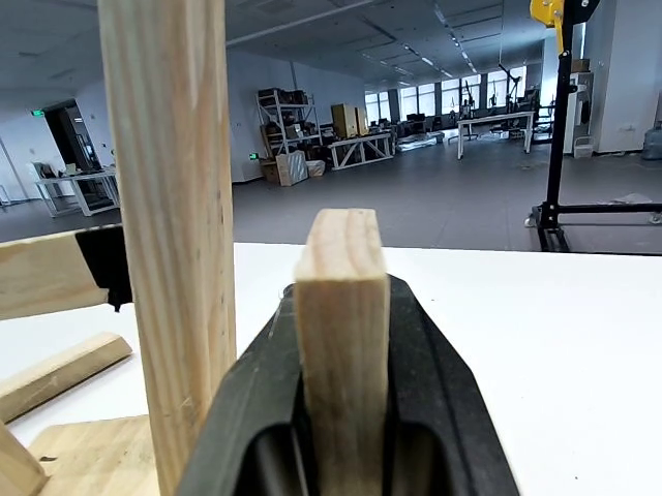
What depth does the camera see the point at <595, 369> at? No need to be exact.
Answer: The camera is 18 centimeters from the point at <595, 369>.
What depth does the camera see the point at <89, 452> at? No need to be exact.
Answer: The camera is 17 centimeters from the point at <89, 452>.
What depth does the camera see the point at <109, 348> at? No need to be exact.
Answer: The camera is 27 centimeters from the point at <109, 348>.
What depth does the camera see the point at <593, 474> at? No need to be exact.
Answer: The camera is 14 centimeters from the point at <593, 474>.
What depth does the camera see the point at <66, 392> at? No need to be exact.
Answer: The camera is 25 centimeters from the point at <66, 392>.
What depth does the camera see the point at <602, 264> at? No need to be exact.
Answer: The camera is 28 centimeters from the point at <602, 264>.
